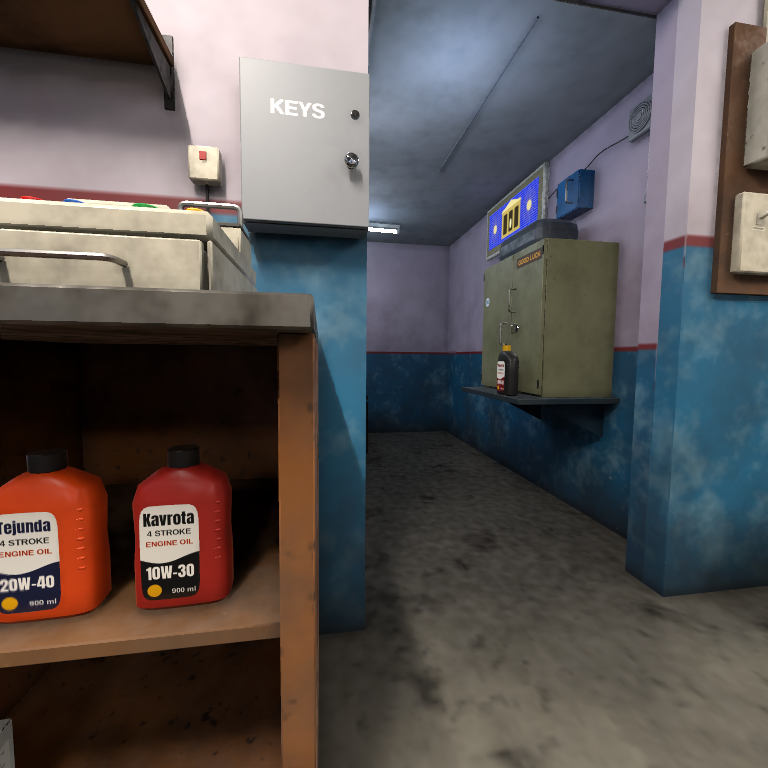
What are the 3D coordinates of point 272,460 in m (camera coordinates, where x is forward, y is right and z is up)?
(0.994, -0.293, -0.201)

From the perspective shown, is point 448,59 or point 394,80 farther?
point 394,80

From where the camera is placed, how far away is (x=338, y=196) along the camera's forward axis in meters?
0.911

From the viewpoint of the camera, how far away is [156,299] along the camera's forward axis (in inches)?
13.49

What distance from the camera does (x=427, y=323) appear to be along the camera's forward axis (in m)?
3.950

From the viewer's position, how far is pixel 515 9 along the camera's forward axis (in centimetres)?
125.1

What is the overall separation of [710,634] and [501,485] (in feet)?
4.203

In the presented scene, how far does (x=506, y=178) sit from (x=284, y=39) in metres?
1.863

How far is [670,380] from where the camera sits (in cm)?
123.2

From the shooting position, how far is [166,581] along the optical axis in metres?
0.469

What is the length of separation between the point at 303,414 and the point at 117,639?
0.330 metres

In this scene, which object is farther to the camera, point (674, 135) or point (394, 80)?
point (394, 80)

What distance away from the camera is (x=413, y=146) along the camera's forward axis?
6.793 feet

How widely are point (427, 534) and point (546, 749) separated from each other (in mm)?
937

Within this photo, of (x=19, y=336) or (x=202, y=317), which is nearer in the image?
(x=202, y=317)

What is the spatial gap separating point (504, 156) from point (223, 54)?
5.627ft

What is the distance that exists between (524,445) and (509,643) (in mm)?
1588

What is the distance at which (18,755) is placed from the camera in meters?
0.627

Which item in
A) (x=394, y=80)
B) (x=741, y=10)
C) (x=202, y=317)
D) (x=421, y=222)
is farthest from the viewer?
(x=421, y=222)

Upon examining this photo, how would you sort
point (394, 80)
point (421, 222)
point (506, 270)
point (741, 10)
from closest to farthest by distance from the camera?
point (741, 10)
point (394, 80)
point (506, 270)
point (421, 222)

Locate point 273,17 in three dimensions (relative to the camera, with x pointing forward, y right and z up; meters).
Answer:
(0.941, -0.275, 0.912)

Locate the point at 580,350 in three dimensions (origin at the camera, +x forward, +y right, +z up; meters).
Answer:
(1.703, 0.884, 0.151)

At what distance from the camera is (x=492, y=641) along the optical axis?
3.466 feet
